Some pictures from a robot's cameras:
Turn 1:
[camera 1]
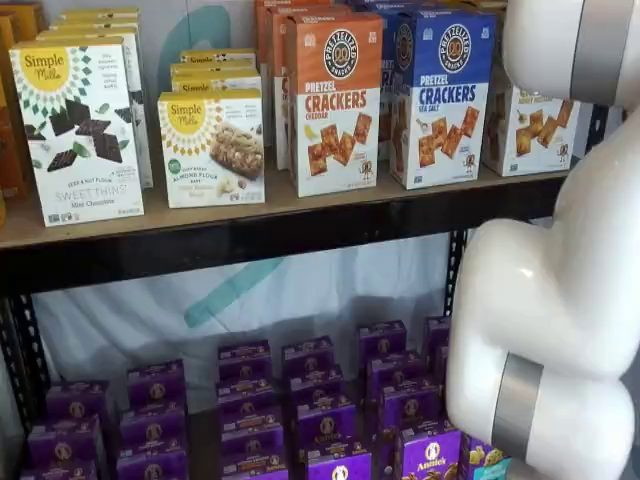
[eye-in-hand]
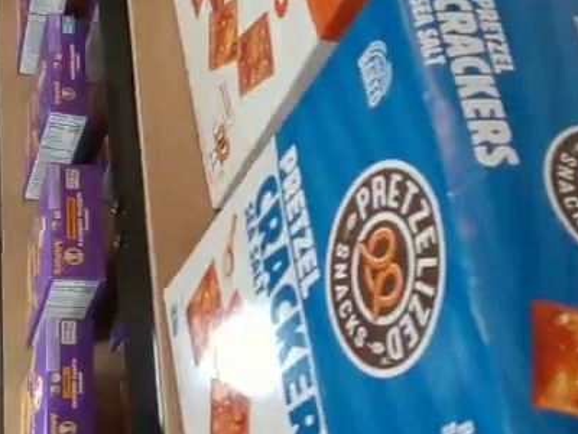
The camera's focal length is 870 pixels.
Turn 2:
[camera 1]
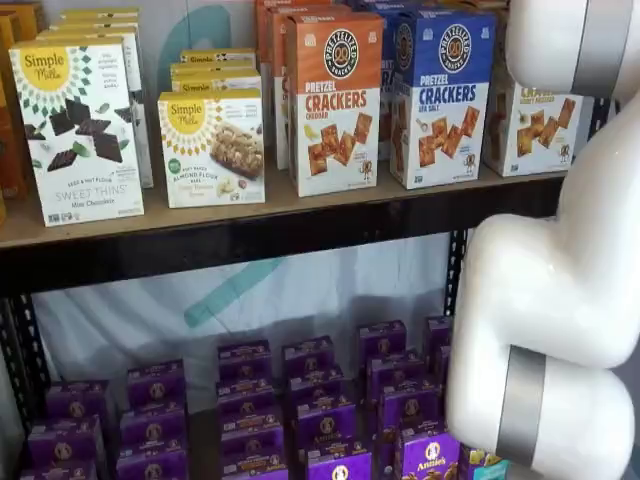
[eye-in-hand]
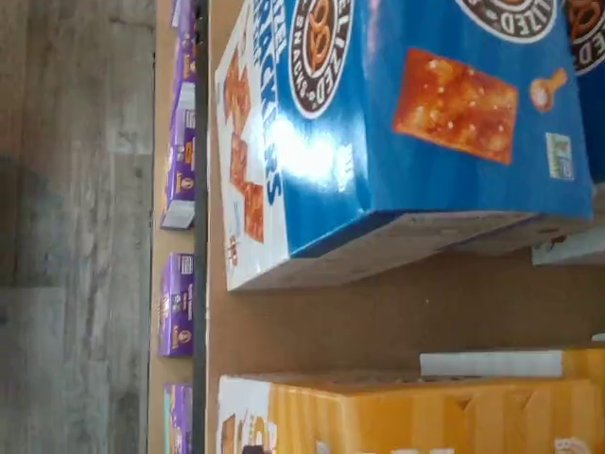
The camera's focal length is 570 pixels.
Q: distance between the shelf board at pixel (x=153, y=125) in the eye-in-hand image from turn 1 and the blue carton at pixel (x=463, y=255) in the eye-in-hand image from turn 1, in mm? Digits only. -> 276
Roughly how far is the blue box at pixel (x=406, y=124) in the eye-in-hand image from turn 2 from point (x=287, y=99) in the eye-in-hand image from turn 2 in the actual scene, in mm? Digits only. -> 80
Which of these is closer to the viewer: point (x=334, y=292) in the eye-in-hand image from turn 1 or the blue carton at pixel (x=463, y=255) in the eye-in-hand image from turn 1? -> blue carton at pixel (x=463, y=255) in the eye-in-hand image from turn 1
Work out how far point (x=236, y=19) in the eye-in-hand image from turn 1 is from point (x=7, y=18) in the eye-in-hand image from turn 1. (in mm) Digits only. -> 982
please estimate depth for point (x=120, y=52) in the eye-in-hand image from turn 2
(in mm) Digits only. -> 1101
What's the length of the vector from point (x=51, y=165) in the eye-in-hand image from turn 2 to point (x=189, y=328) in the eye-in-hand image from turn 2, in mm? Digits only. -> 463
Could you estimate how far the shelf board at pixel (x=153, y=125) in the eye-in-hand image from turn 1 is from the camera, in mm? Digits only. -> 446
